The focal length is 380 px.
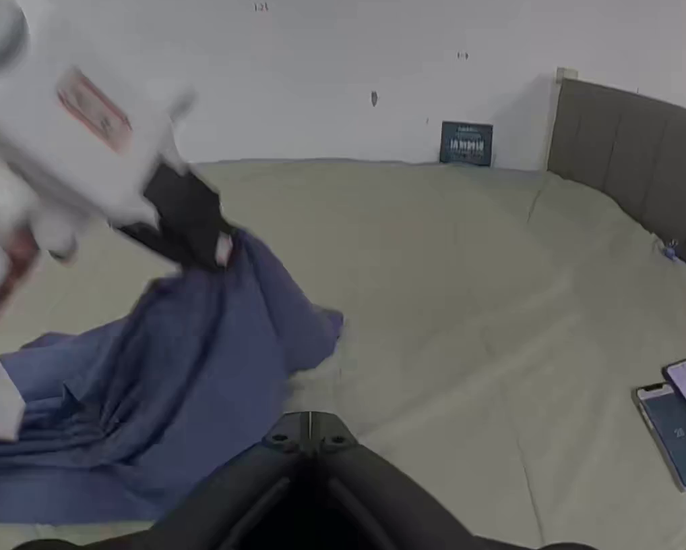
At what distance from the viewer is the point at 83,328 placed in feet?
1.32

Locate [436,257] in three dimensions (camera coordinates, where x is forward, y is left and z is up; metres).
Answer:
(0.589, -0.146, 0.026)

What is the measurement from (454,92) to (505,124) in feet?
0.67

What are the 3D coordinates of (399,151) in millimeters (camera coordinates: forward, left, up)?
(1153, -180, 384)

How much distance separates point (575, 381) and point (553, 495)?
0.485ft

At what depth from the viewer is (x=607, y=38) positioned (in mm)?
945

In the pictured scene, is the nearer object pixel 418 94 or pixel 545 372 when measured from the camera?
pixel 545 372

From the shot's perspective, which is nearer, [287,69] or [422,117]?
[287,69]

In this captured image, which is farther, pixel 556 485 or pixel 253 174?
pixel 253 174

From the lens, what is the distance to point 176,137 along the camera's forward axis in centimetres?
108.7

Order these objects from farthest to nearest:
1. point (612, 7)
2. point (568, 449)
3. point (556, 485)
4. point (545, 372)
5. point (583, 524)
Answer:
point (612, 7) > point (545, 372) > point (568, 449) > point (556, 485) > point (583, 524)

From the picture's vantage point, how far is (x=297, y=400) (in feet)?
1.17

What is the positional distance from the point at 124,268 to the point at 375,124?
0.86 meters

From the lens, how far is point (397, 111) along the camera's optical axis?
108.9cm

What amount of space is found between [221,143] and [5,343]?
90.8 centimetres

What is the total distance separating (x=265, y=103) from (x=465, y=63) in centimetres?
62.6

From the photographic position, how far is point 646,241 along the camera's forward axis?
60.5 centimetres

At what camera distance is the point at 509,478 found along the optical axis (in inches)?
11.34

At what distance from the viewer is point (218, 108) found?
1.05 meters

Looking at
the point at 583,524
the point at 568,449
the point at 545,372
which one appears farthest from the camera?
the point at 545,372

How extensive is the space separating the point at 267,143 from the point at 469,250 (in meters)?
0.77

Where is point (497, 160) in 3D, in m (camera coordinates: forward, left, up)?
(1.177, -0.520, 0.371)

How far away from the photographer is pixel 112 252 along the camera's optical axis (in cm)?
56.7
